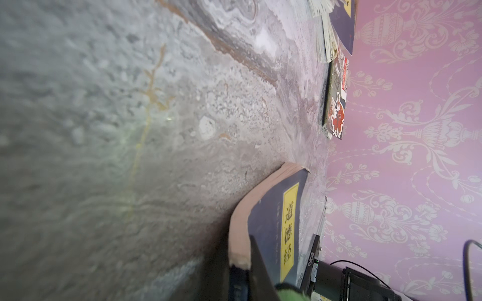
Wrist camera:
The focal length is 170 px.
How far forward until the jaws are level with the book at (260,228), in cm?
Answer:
roughly 1.8 centimetres
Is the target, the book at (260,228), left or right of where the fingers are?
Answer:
right
